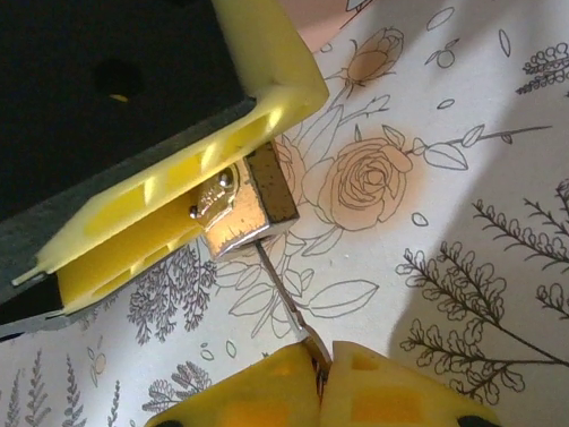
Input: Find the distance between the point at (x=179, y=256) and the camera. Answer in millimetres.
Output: 160 millimeters or so.
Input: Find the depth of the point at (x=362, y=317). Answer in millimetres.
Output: The camera is 103 millimeters from the point at (x=362, y=317).
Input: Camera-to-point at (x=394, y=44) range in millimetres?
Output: 124 millimeters from the camera.
